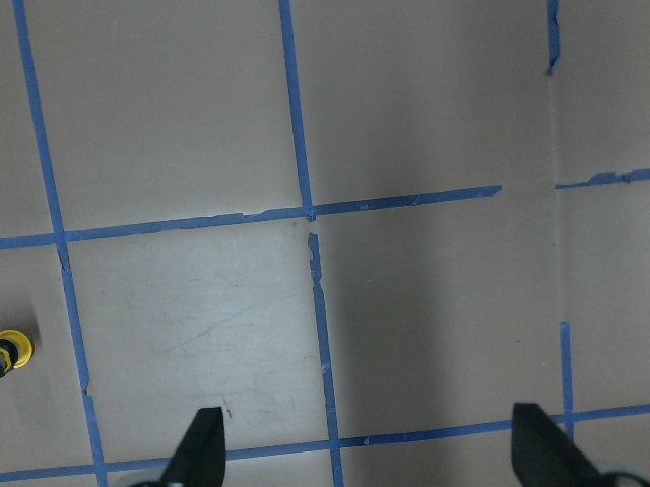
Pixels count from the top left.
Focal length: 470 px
If I'm looking through this camera, how far away is point column 323, row 449? Report lengths in cm.
Answer:
It's roughly 48.5 centimeters from the lens.
Camera-to-point column 65, row 153 range? Report lengths in cm.
Answer:
Somewhere near 44.5 centimeters.
What's the distance to point column 251, row 170 from the camera position? Report lengths in cm.
Answer:
It's roughly 44.9 centimeters from the lens.
Estimate how far from the lens point column 242, row 79 is. Report lengths in cm.
Answer:
I'd say 43.8 centimeters.
